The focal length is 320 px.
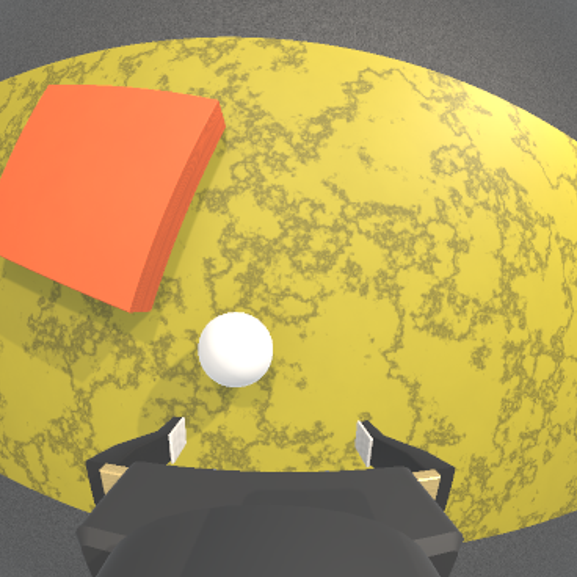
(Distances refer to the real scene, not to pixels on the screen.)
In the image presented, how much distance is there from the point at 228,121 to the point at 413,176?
7.15 inches

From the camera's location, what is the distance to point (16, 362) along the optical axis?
0.828 ft

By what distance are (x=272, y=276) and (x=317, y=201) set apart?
77mm

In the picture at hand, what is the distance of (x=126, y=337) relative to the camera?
10.21 inches

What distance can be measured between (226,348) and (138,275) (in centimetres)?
8.6

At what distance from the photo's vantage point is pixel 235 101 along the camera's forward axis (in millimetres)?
275

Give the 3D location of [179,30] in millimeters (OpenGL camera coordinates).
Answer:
(-431, 1066, -957)

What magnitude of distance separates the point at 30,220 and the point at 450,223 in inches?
15.28

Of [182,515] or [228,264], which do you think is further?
[228,264]

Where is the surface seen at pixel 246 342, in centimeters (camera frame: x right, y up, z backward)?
(-2.8, -3.6, -21.0)

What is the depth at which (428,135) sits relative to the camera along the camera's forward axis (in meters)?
0.281

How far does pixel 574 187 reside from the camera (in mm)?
288

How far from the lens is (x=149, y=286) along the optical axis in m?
0.242

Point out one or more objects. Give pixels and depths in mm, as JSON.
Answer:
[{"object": "ball", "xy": [235, 350], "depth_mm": 207}, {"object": "box", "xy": [102, 187], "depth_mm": 220}]

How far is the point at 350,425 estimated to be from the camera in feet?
0.860

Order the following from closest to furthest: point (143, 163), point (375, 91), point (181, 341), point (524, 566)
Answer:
point (143, 163), point (181, 341), point (375, 91), point (524, 566)

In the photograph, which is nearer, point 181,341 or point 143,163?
point 143,163

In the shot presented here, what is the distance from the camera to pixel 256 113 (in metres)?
0.275
